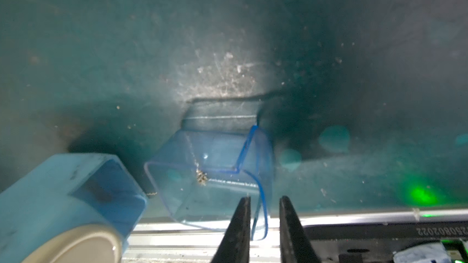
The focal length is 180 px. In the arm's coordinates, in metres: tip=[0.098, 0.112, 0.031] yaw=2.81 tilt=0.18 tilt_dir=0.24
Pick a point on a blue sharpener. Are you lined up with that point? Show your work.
Blue sharpener: at (63, 199)
Where the gripper would land: (263, 179)
Error right in the picture ≈ -0.098 m
Error up in the picture ≈ 0.008 m (measured parallel to the ground, though from here the point appears below the landing spot)
Picture right, in the arm's axes = (cos(yaw), sin(yaw)) = (cos(2.81), sin(2.81)) = (-0.946, 0.326)
Picture up, in the arm's axes = (-sin(yaw), cos(yaw)) = (-0.326, -0.946)
Move = error right · picture right + error up · picture up = -0.098 · (-0.946, 0.326) + 0.008 · (-0.326, -0.946) = (0.090, -0.040) m
New position = tip + move = (0.098, 0.112) + (0.090, -0.040) = (0.188, 0.072) m
Length of the move = √(0.090² + (-0.040)²) = 0.098 m
Lined up (within 0.02 m)? 0.098 ≥ 0.02, so no
